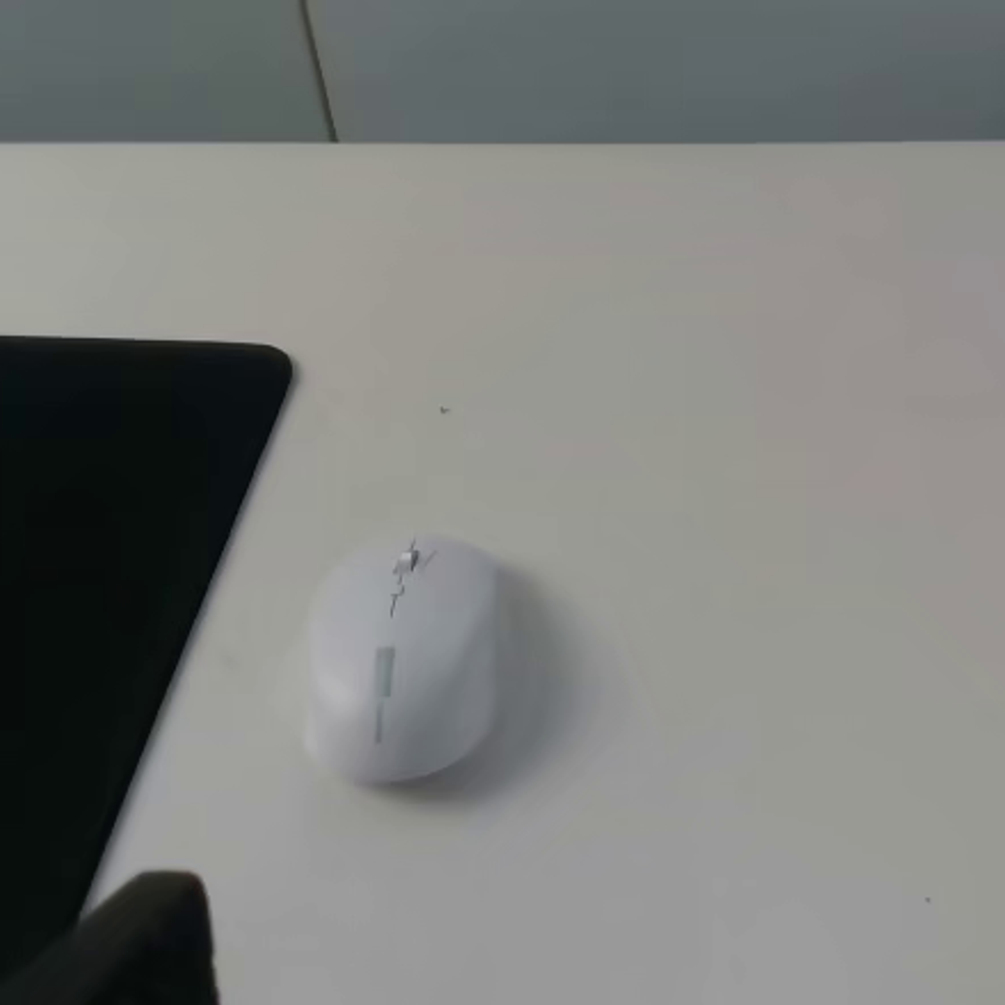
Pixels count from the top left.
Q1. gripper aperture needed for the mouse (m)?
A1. 0.055 meters

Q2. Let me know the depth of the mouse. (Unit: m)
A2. 0.409 meters

